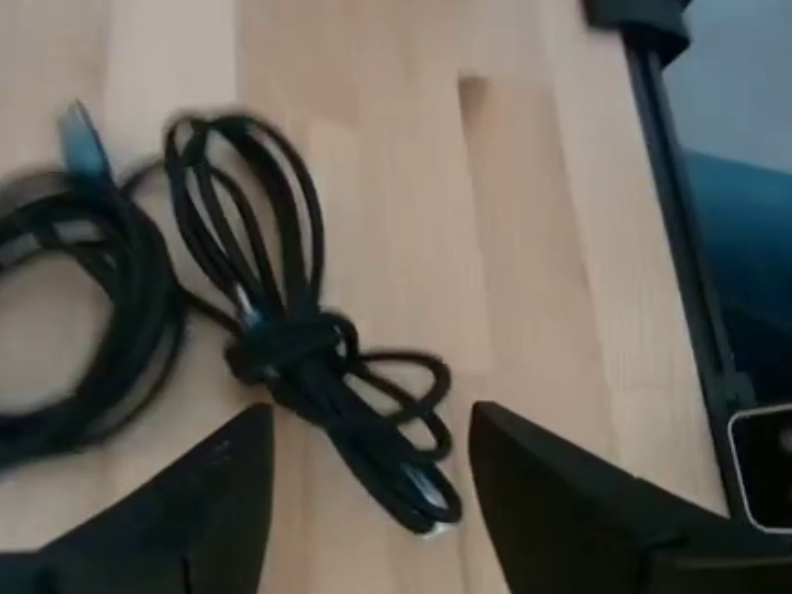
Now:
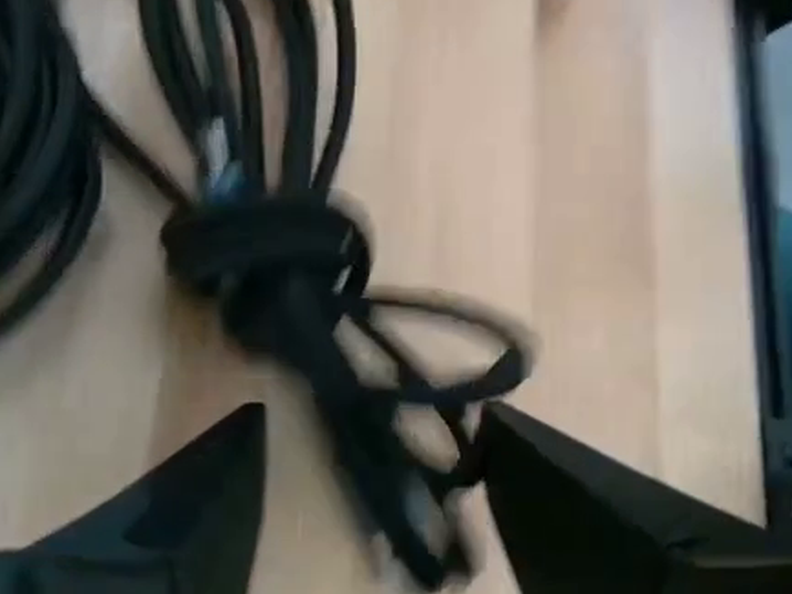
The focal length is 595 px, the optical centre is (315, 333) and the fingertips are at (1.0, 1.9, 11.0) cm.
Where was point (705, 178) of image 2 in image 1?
[620, 179]
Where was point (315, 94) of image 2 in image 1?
[299, 240]
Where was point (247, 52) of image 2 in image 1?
[250, 220]
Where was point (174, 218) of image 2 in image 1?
[231, 345]
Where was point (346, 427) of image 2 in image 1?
[349, 451]
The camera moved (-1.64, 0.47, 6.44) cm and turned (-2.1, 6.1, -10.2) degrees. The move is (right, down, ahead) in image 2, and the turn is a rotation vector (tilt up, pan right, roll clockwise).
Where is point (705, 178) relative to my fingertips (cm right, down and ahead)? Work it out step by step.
In image 1: (620, 179)
Lens distortion: small
Corrected for the turn = (620, 179) rotated by (2.1, -6.1, 10.2) degrees = (569, 213)
Disparity in x = 569 - 705 = -136 px
Pixels from centre = 569 - 315 = 254 px
Depth = (focal length · move right - pixels from centre · move ahead) / disparity = (595 · (-1.64) - 254 · 6.44) / (-136) = (-975.8 - 1635.76) / (-136) = -2611.56 / (-136) = 19.2 cm
Right of the camera ≈ 12.7 cm
Down from the camera ≈ -5.1 cm
From the fingertips = (right, down, depth) - fingertips = (12.7, -5.1, 19.2) - (1.0, 1.9, 11.0) = (11.7, -7.0, 8.2) cm
If I closed now, would that point be between the fingertips? no
